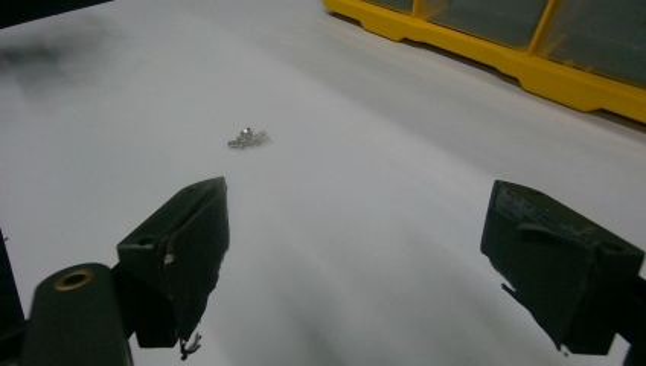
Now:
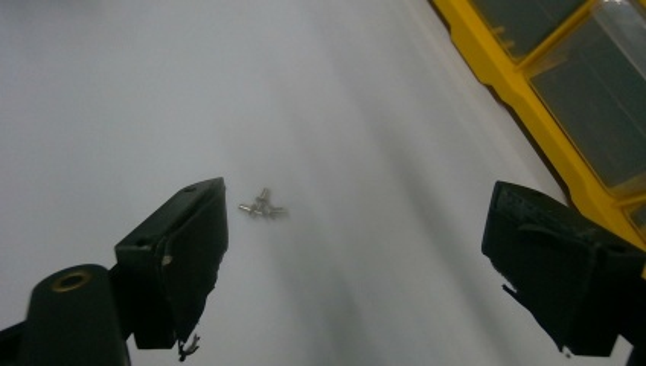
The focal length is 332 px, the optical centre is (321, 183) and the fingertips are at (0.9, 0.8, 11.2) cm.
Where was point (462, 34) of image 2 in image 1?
[369, 18]
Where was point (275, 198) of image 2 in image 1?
[257, 128]
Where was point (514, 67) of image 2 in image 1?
[410, 16]
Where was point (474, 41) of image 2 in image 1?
[377, 17]
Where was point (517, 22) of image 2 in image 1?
out of view
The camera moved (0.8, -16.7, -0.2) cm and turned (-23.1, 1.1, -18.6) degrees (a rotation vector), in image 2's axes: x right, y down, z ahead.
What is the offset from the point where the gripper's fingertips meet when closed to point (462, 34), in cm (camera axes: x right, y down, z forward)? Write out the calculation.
In image 1: (369, 18)
Lens distortion: small
With the camera's turn undone = (369, 18) rotated by (23.1, -1.1, 18.6) degrees = (473, -164)
Disparity in y = -164 - 34 = -198 px
Pixels from centre = -164 - 183 = -347 px
Depth = (focal length * move down - pixels from centre * move ahead) / disparity = (332 * (-16.7) - (-347) * (-0.2)) / (-198) = (-5544.4 - 69.4) / (-198) = -5613.8 / (-198) = 28.4 cm
Right of the camera: about 12.1 cm
Down from the camera: about -12.9 cm
Offset = (right, down, depth) - fingertips = (12.1, -12.9, 28.4) - (0.9, 0.8, 11.2) = (11.2, -13.7, 17.2) cm
Between the fingers? no
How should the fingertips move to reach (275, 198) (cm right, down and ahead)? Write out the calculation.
In image 1: (257, 128)
Lens distortion: small
With the camera's turn undone = (257, 128) rotated by (23.1, -1.1, 18.6) degrees = (287, -50)
Disparity in y = -50 - 198 = -248 px
Pixels from centre = -50 - 183 = -233 px
Depth = (focal length * move down - pixels from centre * move ahead) / disparity = (332 * (-16.7) - (-233) * (-0.2)) / (-248) = (-5544.4 - 46.6) / (-248) = -5591 / (-248) = 22.5 cm
Right of the camera = (x - centre x) * depth / focal length = (275 - 321) * 22.5 / 332 = -3.1 cm
Down from the camera = (y - centre y) * depth / focal length = (198 - 183) * 22.5 / 332 = 1.0 cm
Offset = (right, down, depth) - fingertips = (-3.1, 1.0, 22.5) - (0.9, 0.8, 11.2) = (-4.0, 0.2, 11.3) cm
Between the fingers? no
